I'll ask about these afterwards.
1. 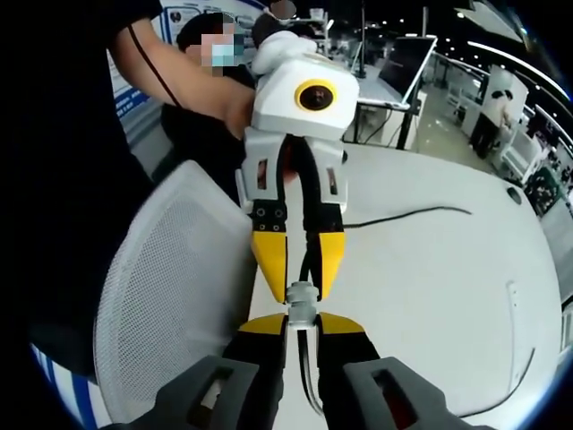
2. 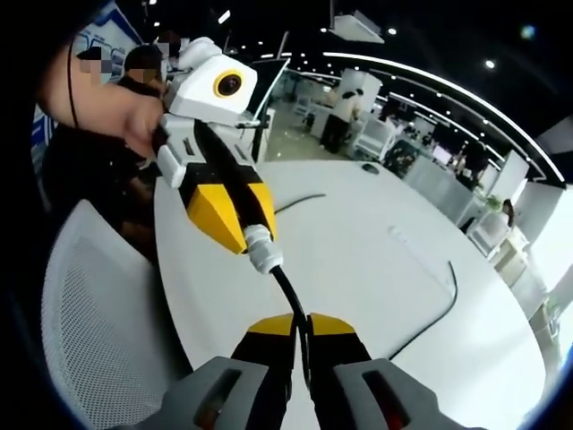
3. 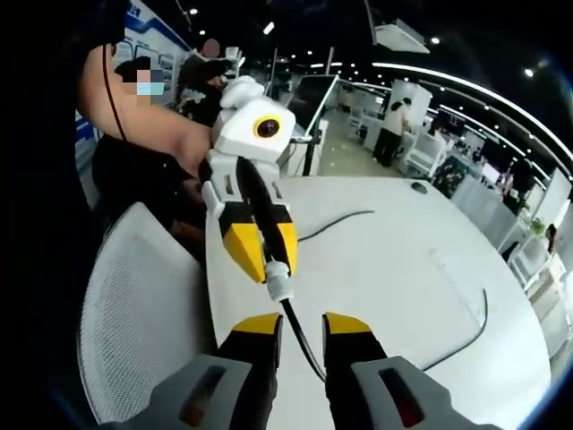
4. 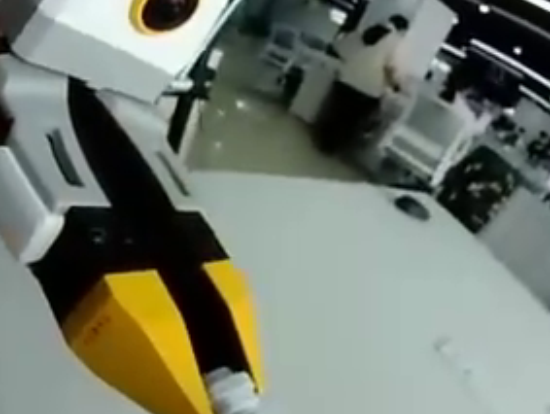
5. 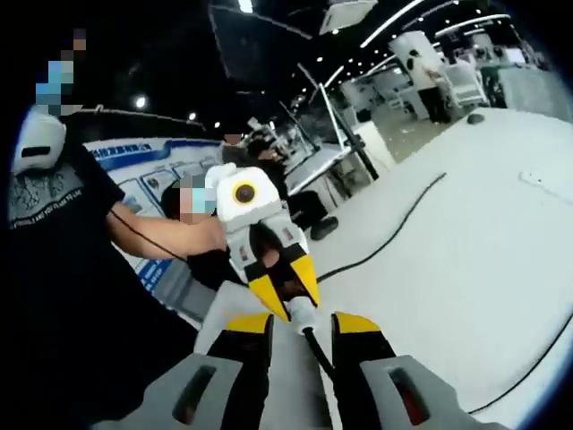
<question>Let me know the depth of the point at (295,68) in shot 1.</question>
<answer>0.085m.</answer>
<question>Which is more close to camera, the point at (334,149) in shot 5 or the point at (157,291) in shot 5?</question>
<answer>The point at (334,149) in shot 5.</answer>
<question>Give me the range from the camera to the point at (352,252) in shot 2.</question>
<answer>0.422m.</answer>
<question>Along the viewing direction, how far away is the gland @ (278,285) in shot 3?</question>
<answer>0.123m.</answer>
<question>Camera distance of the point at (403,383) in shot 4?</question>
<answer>0.449m.</answer>
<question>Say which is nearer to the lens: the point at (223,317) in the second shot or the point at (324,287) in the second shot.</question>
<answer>The point at (223,317) in the second shot.</answer>
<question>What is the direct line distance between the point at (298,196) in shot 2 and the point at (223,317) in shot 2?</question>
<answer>0.386m.</answer>
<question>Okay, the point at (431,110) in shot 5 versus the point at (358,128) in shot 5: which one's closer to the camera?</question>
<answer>The point at (358,128) in shot 5.</answer>
